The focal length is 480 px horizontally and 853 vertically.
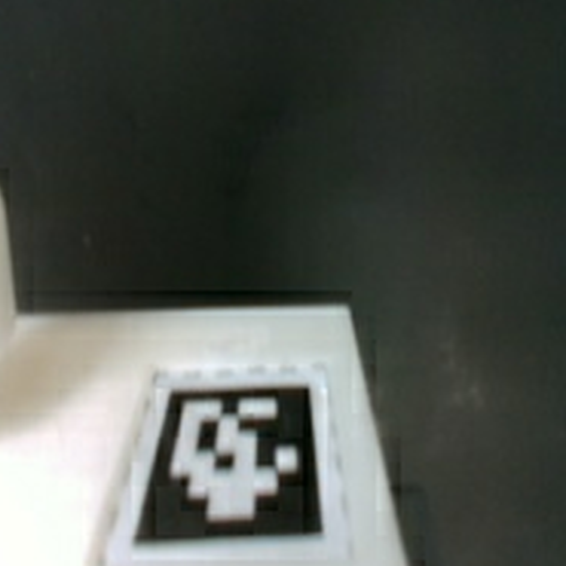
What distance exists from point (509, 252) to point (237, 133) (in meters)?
0.074

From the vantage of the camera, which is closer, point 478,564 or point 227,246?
point 227,246

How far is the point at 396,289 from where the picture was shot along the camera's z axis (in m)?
0.131

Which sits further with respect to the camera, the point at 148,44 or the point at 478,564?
the point at 478,564

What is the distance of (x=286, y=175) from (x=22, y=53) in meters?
0.066

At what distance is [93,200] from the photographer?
0.412ft

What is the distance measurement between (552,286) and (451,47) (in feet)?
0.158

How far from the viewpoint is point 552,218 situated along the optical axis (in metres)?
0.126

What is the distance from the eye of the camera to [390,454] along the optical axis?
0.473ft

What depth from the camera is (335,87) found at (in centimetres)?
11.8

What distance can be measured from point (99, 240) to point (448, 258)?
9.3 centimetres

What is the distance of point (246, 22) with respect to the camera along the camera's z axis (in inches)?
4.52

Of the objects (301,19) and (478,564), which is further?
(478,564)

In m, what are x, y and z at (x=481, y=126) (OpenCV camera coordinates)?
(0.050, -0.022, 0.121)

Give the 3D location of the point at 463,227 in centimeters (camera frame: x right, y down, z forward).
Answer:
(4.7, -0.8, 12.7)

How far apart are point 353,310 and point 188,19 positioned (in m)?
0.061

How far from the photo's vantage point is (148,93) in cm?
11.9

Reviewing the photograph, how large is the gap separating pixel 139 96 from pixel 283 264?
0.044 m

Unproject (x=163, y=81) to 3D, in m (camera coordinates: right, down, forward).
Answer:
(-0.029, -0.028, 0.118)

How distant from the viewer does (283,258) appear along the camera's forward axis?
129 mm

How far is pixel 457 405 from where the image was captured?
140mm
